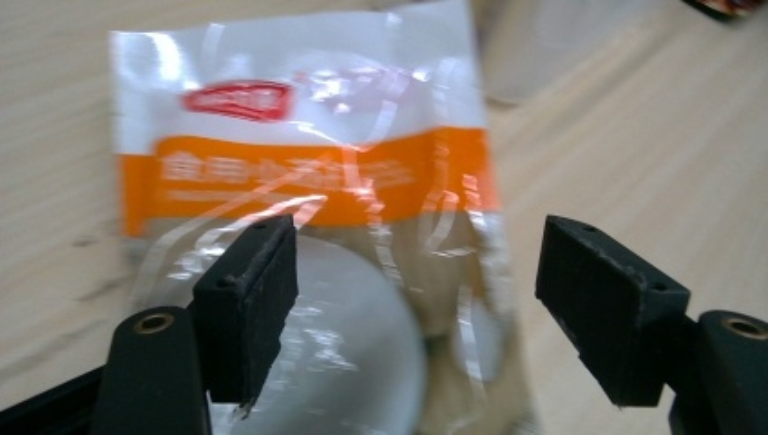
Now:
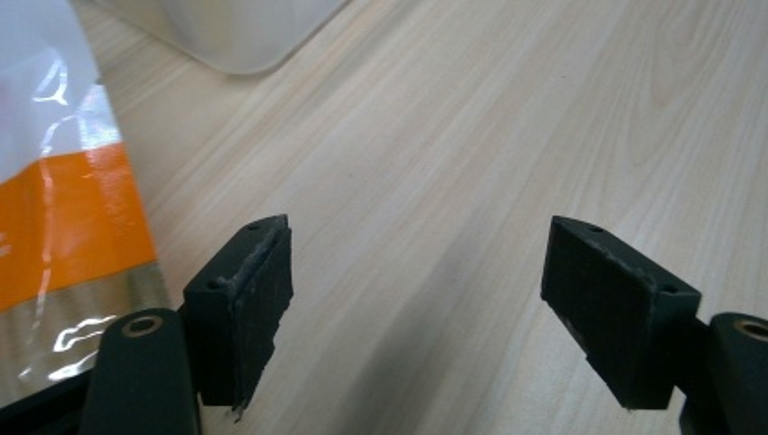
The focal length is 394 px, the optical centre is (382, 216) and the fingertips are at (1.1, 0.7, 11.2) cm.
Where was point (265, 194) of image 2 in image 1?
[516, 192]
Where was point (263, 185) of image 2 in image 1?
[516, 185]
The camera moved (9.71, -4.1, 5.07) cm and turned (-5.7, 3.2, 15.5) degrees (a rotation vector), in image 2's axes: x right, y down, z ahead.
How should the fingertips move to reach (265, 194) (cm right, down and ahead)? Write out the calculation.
Match in image 1: (516, 192)
Lens distortion: small
Corrected for the turn = (516, 192) rotated by (5.7, -3.2, -15.5) degrees = (478, 121)
Disparity in x = 478 - 265 = 213 px
Pixels from centre = 478 - 382 = 96 px
Depth = (focal length * move right - pixels from centre * move ahead) / disparity = (394 * 9.71 - 96 * 5.07) / 213 = (3825.74 - 486.72) / 213 = 3339.02 / 213 = 15.7 cm
Right of the camera = (x - centre x) * depth / focal length = (265 - 382) * 15.7 / 394 = -4.7 cm
Down from the camera = (y - centre y) * depth / focal length = (194 - 216) * 15.7 / 394 = -0.9 cm
From the fingertips = (right, down, depth) - fingertips = (-4.7, -0.9, 15.7) - (1.1, 0.7, 11.2) = (-5.8, -1.6, 4.5) cm
Between the fingers? no
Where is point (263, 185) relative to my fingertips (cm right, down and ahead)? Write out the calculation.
Match in image 1: (516, 185)
Lens distortion: small
Corrected for the turn = (516, 185) rotated by (5.7, -3.2, -15.5) degrees = (476, 114)
Disparity in x = 476 - 263 = 213 px
Pixels from centre = 476 - 382 = 94 px
Depth = (focal length * move right - pixels from centre * move ahead) / disparity = (394 * 9.71 - 94 * 5.07) / 213 = (3825.74 - 476.58) / 213 = 3349.16 / 213 = 15.7 cm
Right of the camera = (x - centre x) * depth / focal length = (263 - 382) * 15.7 / 394 = -4.7 cm
Down from the camera = (y - centre y) * depth / focal length = (185 - 216) * 15.7 / 394 = -1.2 cm
From the fingertips = (right, down, depth) - fingertips = (-4.7, -1.2, 15.7) - (1.1, 0.7, 11.2) = (-5.8, -1.9, 4.5) cm
Between the fingers? no
